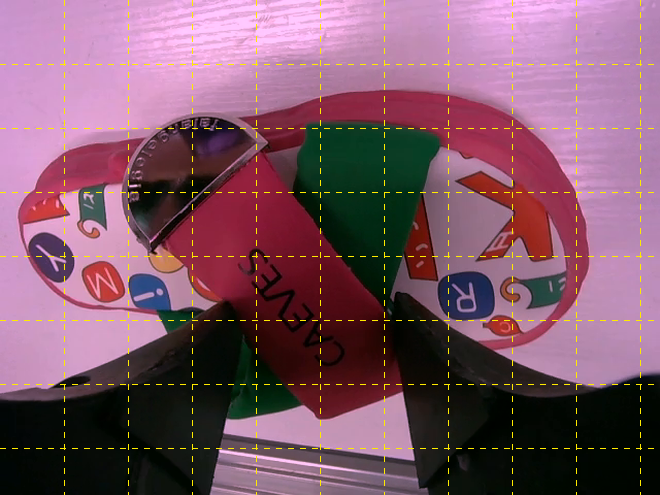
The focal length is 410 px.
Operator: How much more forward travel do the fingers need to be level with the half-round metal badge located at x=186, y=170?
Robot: 1.7 cm
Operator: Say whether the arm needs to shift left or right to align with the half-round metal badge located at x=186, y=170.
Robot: left
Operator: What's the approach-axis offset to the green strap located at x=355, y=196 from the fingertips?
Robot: 1.5 cm
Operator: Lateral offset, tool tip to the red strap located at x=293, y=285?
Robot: left by 0.7 cm
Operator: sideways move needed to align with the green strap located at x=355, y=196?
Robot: right by 1.3 cm
